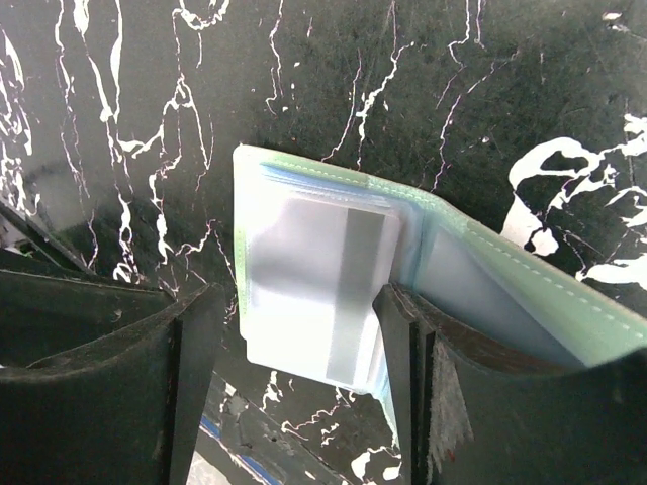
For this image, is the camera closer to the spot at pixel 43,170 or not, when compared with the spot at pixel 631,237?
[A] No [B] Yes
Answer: A
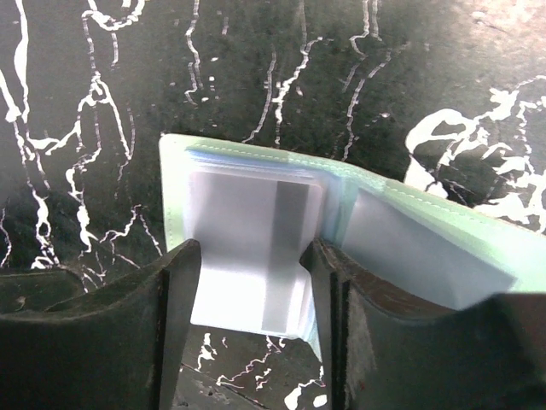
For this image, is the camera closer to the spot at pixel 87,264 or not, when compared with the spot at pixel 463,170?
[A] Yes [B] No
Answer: B
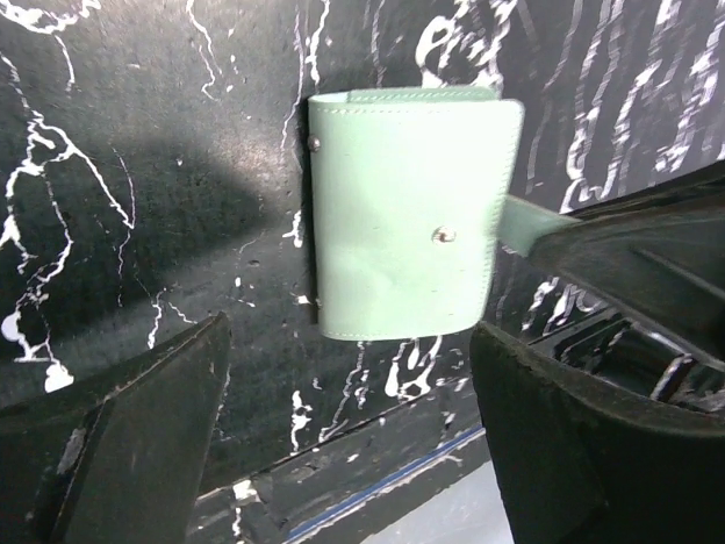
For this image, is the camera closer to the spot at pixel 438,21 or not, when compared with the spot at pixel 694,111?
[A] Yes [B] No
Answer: A
